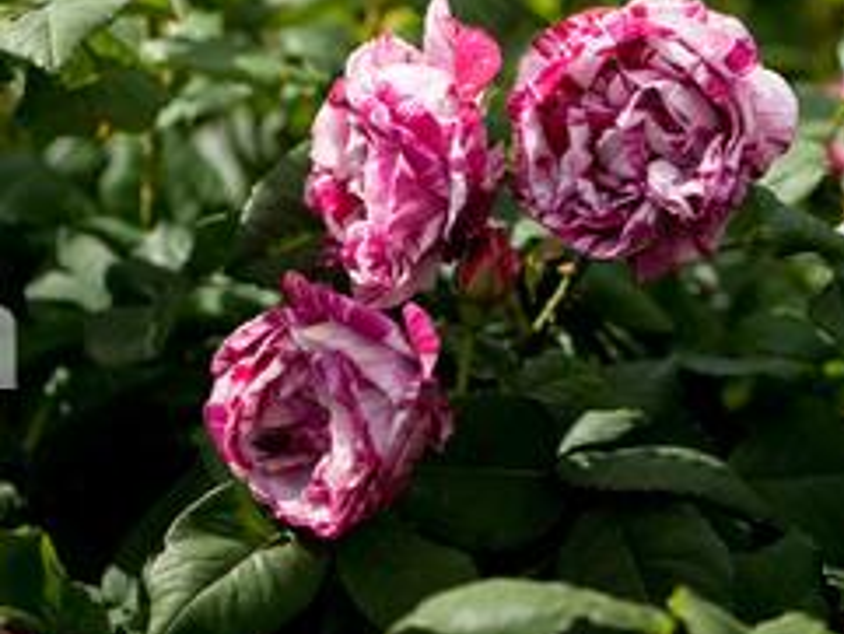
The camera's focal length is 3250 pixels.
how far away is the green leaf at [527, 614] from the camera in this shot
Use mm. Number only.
829
